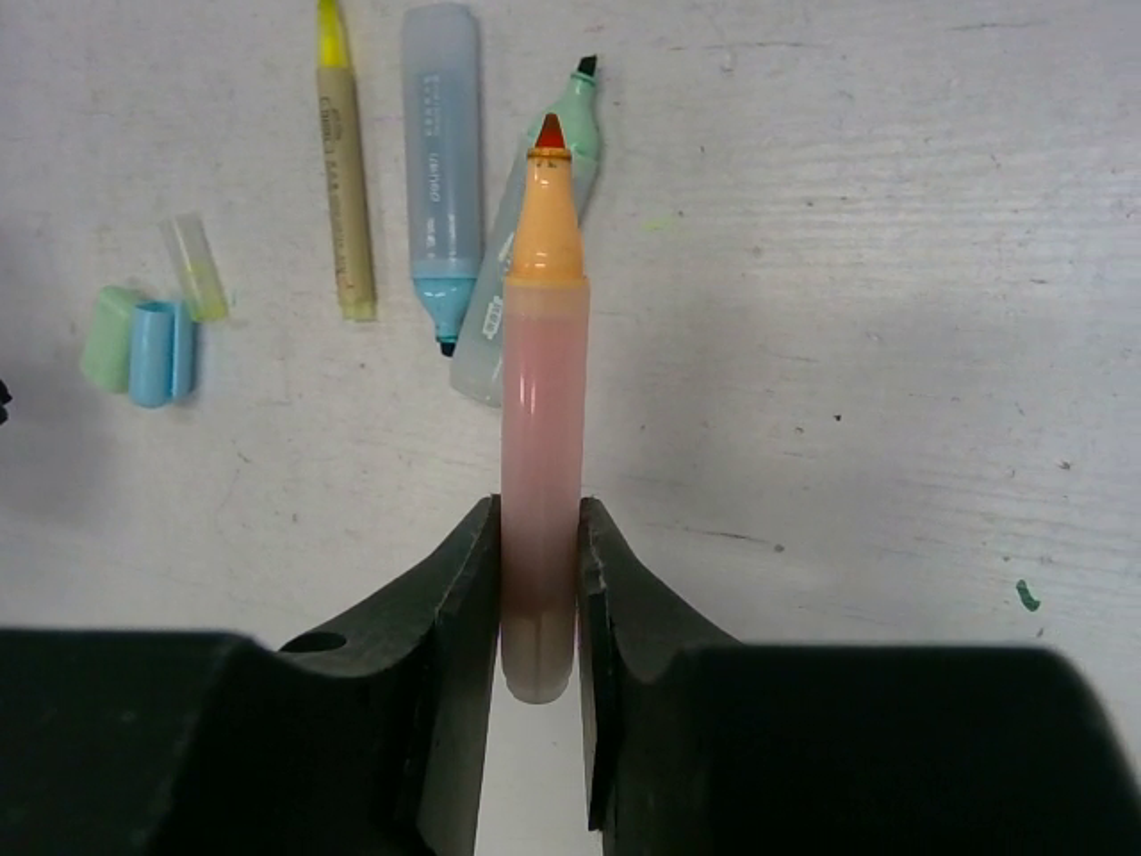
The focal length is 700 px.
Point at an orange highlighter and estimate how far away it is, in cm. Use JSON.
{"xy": [544, 286], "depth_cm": 11.9}
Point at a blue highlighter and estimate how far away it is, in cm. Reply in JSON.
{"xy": [437, 40], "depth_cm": 20.3}
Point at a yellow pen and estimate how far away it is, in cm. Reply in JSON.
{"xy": [334, 70], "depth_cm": 22.3}
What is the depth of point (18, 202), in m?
0.31
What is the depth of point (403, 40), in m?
0.21
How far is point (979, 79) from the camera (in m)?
0.16
